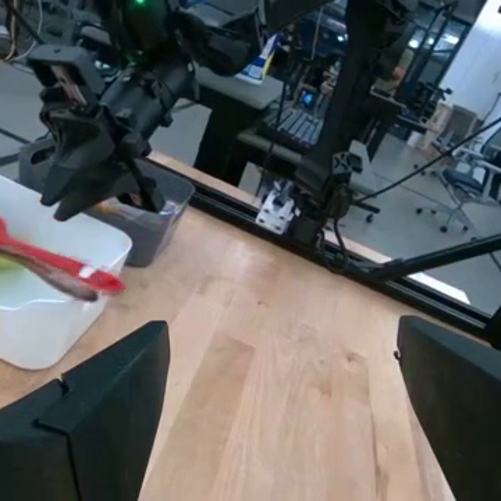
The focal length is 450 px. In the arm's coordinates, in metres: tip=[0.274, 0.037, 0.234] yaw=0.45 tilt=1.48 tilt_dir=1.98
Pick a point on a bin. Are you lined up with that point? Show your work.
Bin: pixel (54, 327)
Going straight down, the gripper lands: below the picture
Offset right in the picture ~ -0.091 m
Offset up in the picture ~ 0.195 m
Picture right, in the arm's axes = (cos(yaw), sin(yaw)) = (cos(0.45), sin(0.45)) = (0.900, 0.435)
Picture up, in the arm's axes = (-sin(yaw), cos(yaw)) = (-0.435, 0.900)
Move = offset right * picture right + offset up * picture up = -0.091 * (0.900, 0.435) + 0.195 * (-0.435, 0.900) = (-0.167, 0.136) m
Target = tip + move = (0.274, 0.037) + (-0.167, 0.136) = (0.107, 0.173) m
Distance to move = sqrt((-0.167)**2 + 0.136**2) = 0.215 m
Lined up (within 0.02 m)? 0.215 >= 0.02, so no
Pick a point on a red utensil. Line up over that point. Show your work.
Red utensil: pixel (49, 259)
Going straight down, the gripper lands: below the picture
Offset right in the picture ~ -0.114 m
Offset up in the picture ~ 0.225 m
Picture right, in the arm's axes = (cos(yaw), sin(yaw)) = (cos(0.45), sin(0.45)) = (0.900, 0.435)
Picture up, in the arm's axes = (-sin(yaw), cos(yaw)) = (-0.435, 0.900)
Move = offset right * picture right + offset up * picture up = -0.114 * (0.900, 0.435) + 0.225 * (-0.435, 0.900) = (-0.200, 0.153) m
Target = tip + move = (0.274, 0.037) + (-0.200, 0.153) = (0.074, 0.190) m
Distance to move = sqrt((-0.200)**2 + 0.153**2) = 0.252 m
Lined up before the move (within 0.02 m)? 0.252 >= 0.02, so no
